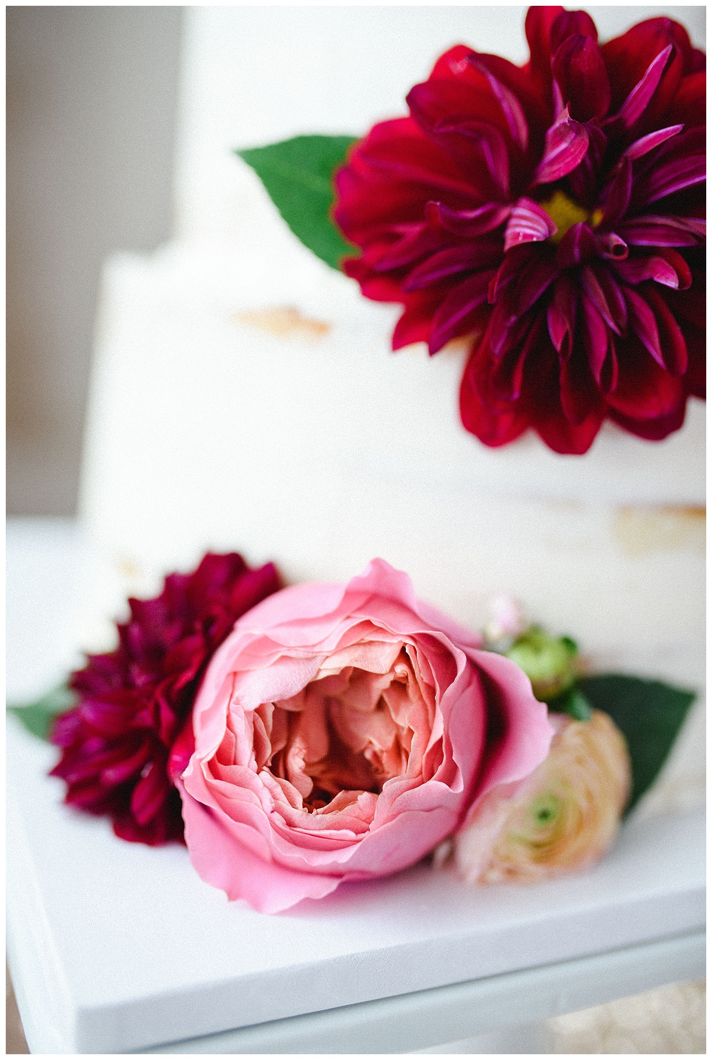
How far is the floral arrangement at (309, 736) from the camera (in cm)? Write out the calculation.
Endpoints: (115, 629), (602, 857)
Actual span ≈ 14.1 cm
Span in pixels = √((602 − 115)² + (857 − 629)²) = 538 px
Focal length ≈ 1030 px
Depth = focal length × actual span / span in pixels = 1030 × 14.1 / 538 = 27.0 cm
